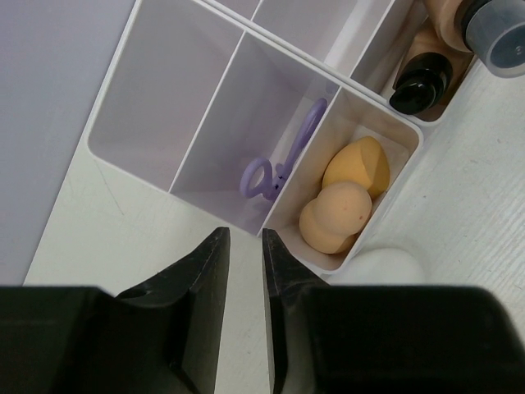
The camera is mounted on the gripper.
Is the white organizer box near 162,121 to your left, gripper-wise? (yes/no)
Yes
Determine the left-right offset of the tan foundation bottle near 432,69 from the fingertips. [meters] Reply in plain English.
The left-right offset of the tan foundation bottle near 432,69 with respect to the end effector is 0.088 meters right.
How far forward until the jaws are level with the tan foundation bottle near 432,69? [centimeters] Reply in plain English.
For the fingertips to be even with the tan foundation bottle near 432,69, the arm must advance 6.3 centimeters.
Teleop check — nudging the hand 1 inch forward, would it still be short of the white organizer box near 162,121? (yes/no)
Yes
